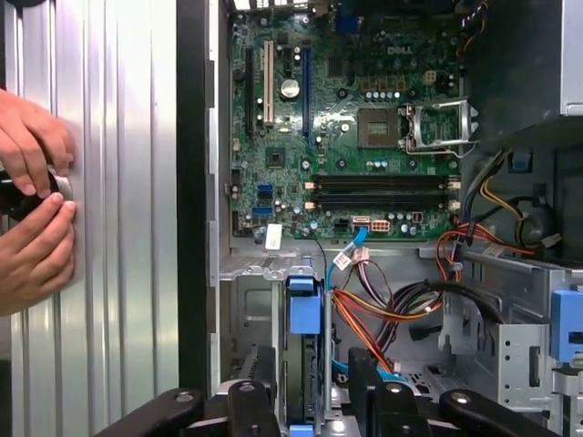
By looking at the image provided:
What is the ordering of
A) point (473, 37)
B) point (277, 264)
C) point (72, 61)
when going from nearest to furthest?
point (277, 264) → point (473, 37) → point (72, 61)

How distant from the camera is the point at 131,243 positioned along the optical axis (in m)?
0.418

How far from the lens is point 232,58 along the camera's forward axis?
38.8cm

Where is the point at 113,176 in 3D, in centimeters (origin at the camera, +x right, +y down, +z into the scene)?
(-20.8, -5.5, 41.7)

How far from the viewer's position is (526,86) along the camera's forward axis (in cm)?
27.7

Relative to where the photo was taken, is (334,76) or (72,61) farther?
(72,61)

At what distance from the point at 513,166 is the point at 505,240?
82 mm

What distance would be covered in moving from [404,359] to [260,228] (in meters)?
0.220

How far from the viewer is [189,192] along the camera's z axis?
237 millimetres

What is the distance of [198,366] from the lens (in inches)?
9.42

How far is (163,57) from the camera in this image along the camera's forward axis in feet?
1.352

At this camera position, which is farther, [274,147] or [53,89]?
[53,89]

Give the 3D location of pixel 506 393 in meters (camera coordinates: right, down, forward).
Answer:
(0.148, 0.117, 0.244)

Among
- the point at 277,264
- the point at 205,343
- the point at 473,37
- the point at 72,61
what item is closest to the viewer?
the point at 205,343

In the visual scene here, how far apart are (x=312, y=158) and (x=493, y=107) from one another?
17.7 cm

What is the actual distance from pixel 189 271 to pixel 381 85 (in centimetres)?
28.2

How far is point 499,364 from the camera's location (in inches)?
9.60

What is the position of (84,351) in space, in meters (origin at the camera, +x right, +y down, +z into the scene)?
(-0.245, 0.152, 0.422)

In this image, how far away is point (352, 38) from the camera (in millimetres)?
384

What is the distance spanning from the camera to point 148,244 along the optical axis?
1.370 feet

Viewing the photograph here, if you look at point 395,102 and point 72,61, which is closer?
point 395,102

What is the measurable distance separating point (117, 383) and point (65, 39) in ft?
1.339
